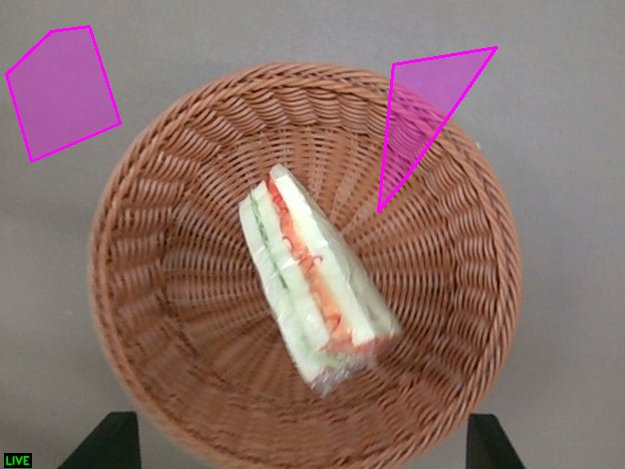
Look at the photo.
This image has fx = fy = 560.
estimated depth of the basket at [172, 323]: 43 centimeters
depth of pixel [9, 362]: 46 centimeters
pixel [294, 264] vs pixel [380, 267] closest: pixel [294, 264]
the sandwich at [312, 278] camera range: 33 centimeters
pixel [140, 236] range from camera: 40 centimeters
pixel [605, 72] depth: 39 centimeters
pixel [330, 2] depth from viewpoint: 40 centimeters
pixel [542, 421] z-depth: 43 centimeters
